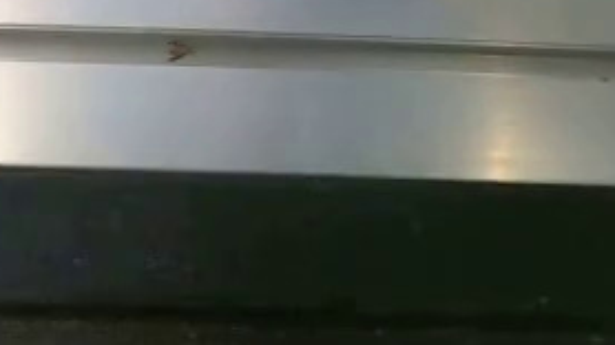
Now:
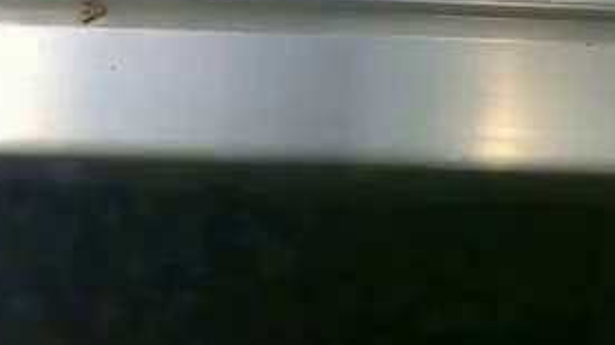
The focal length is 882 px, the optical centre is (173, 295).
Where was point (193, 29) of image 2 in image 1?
[262, 67]
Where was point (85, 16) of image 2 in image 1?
[172, 55]
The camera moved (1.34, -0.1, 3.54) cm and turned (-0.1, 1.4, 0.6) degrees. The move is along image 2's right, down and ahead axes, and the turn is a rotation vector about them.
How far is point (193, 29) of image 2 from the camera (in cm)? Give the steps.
Match in image 1: (262, 67)
Lens distortion: small
With the camera's turn undone = (262, 67) rotated by (0.1, -1.4, -0.6) degrees = (238, 65)
Parallax in x = 238 - 193 = 45 px
Pixels from centre = 238 - 173 = 65 px
Depth = (focal length * move right - pixels from centre * move ahead) / parallax = (882 * 1.34 - 65 * 3.54) / 45 = (1181.88 - 230.1) / 45 = 951.78 / 45 = 21.2 cm
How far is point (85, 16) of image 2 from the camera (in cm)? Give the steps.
Match in image 1: (172, 55)
Lens distortion: small
With the camera's turn undone = (172, 55) rotated by (0.1, -1.4, -0.6) degrees = (148, 53)
Parallax in x = 148 - 85 = 63 px
Pixels from centre = 148 - 173 = -25 px
Depth = (focal length * move right - pixels from centre * move ahead) / parallax = (882 * 1.34 - (-25) * 3.54) / 63 = (1181.88 - (-88.5)) / 63 = 1270.38 / 63 = 20.2 cm
